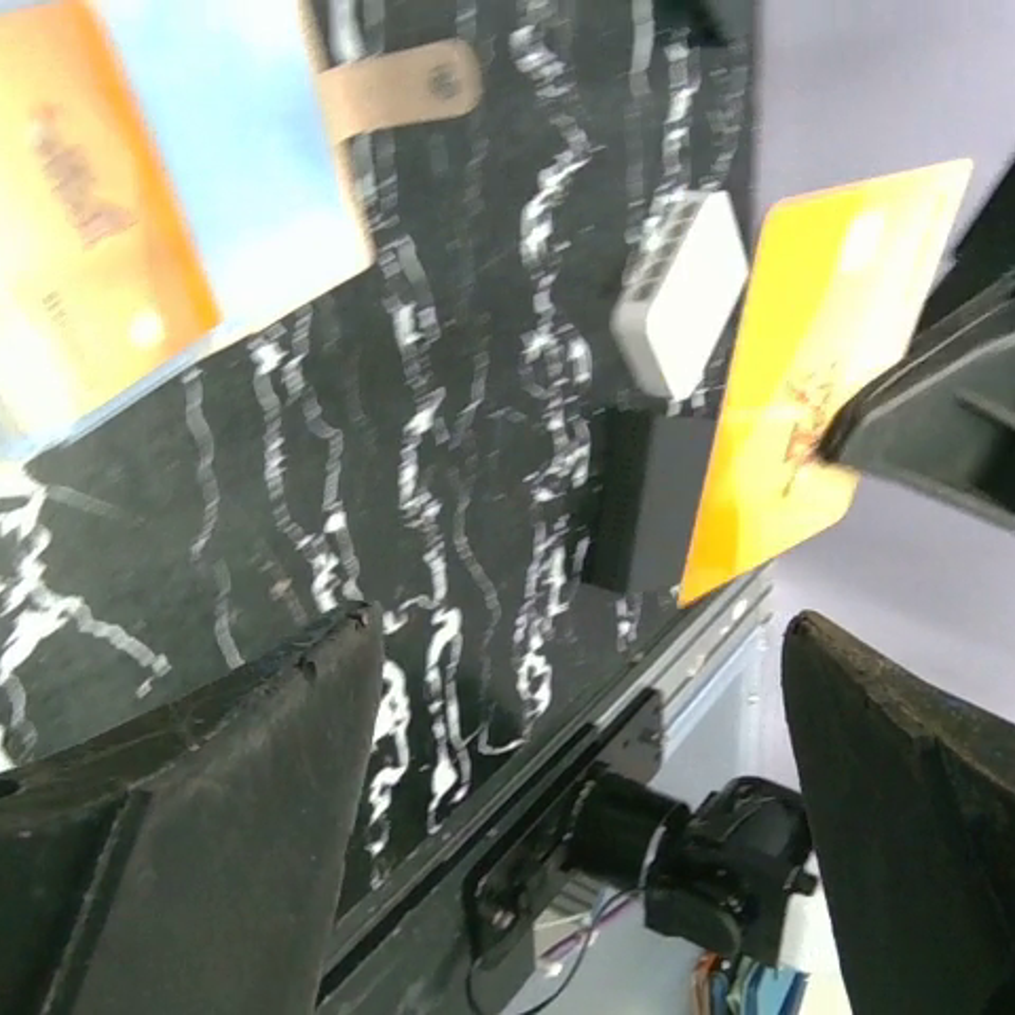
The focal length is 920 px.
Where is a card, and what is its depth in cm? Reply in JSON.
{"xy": [855, 237], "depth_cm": 15.7}
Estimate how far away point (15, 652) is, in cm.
24.8
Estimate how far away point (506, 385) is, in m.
0.413
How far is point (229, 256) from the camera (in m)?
0.267
